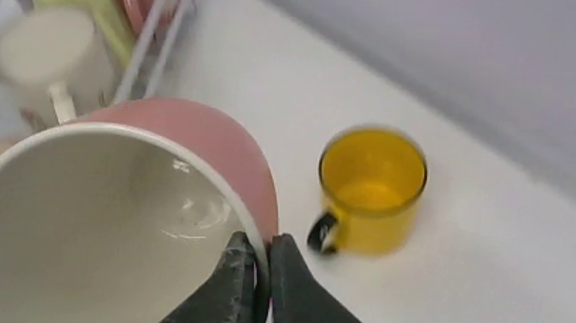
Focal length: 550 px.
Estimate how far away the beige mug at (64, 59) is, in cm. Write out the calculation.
Real size: about 9.2 cm
Edges: (3, 88), (103, 42)
Size in pixels = sqrt((103 - 3)^2 + (88 - 42)^2) = 110 px
Depth = focal length * real size / size in pixels = 550 * 9.2 / 110 = 46.0 cm
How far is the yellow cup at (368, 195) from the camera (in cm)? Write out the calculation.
Real size: about 10.9 cm
Edges: (360, 251), (379, 128)
Size in pixels = sqrt((379 - 360)^2 + (251 - 128)^2) = 124 px
Depth = focal length * real size / size in pixels = 550 * 10.9 / 124 = 48.3 cm
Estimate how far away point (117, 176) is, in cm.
19.4
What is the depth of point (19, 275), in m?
0.161
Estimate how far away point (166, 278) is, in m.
0.203
